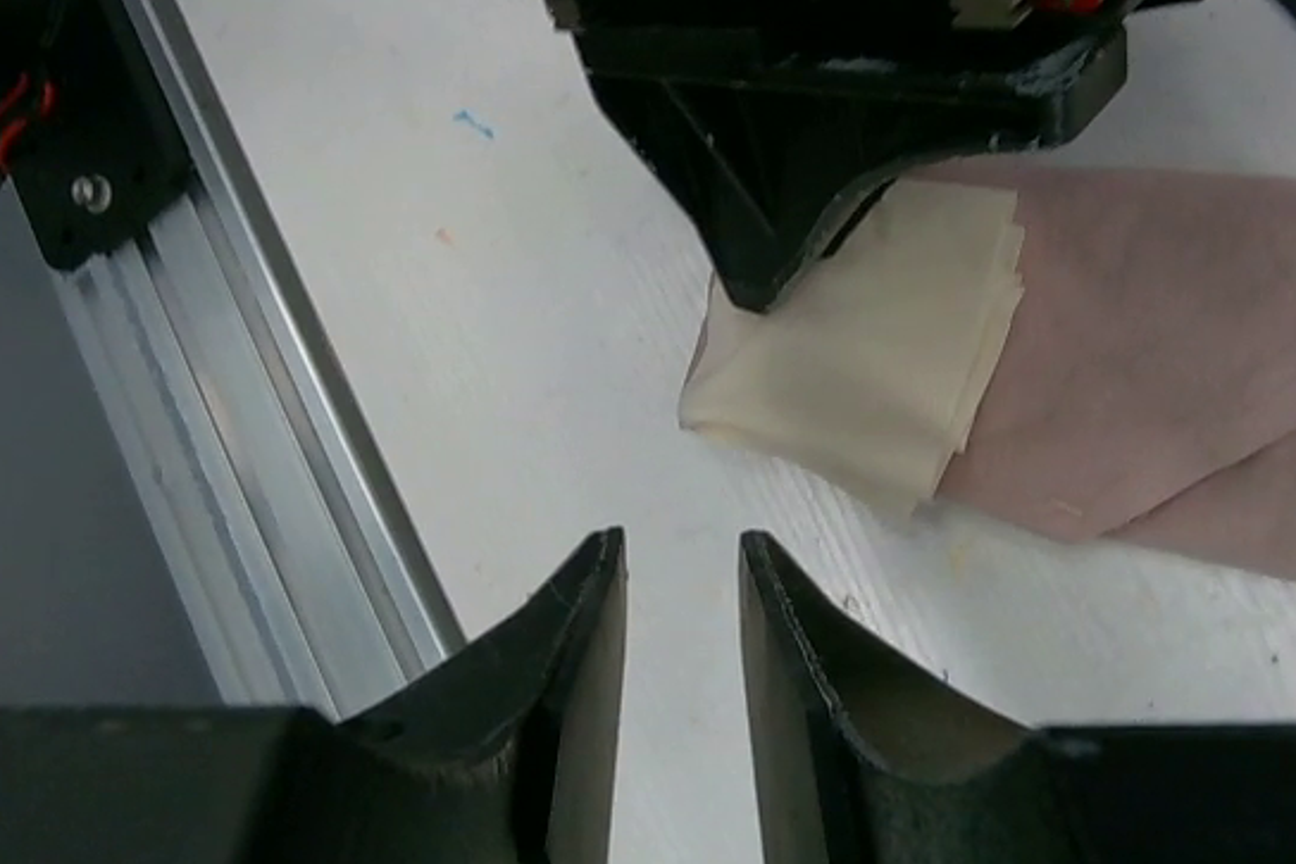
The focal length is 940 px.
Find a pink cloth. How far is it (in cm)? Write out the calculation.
Pixel: (1211, 391)
Edge pixels: (1170, 548), (1194, 175)
Size in pixels = sqrt((1194 - 1170)^2 + (548 - 175)^2) = 374 px
True size: about 9.0 cm
Depth = focal length * true size / size in pixels = 940 * 9.0 / 374 = 22.6 cm
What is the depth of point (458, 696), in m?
0.077
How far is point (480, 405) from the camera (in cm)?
28.9
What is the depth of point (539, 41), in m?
0.285
